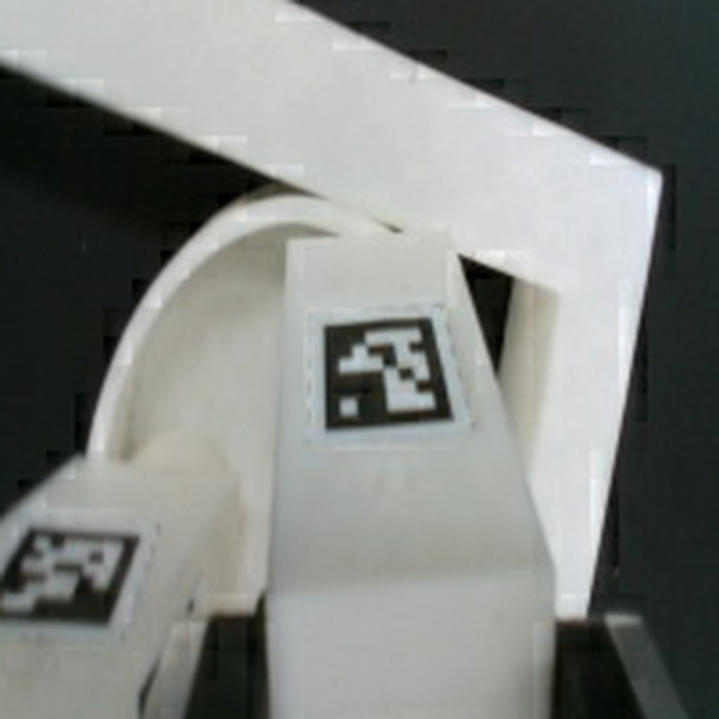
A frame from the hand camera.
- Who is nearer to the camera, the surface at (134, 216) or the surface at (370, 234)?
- the surface at (370, 234)
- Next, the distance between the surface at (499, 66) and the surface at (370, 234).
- approximately 0.053 meters
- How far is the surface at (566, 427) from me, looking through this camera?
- approximately 0.135 meters
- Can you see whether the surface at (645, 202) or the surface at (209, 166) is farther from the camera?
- the surface at (209, 166)
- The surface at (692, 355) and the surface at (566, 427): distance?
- approximately 0.058 meters
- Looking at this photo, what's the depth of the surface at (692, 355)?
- approximately 0.166 meters
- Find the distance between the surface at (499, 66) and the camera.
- approximately 0.151 meters
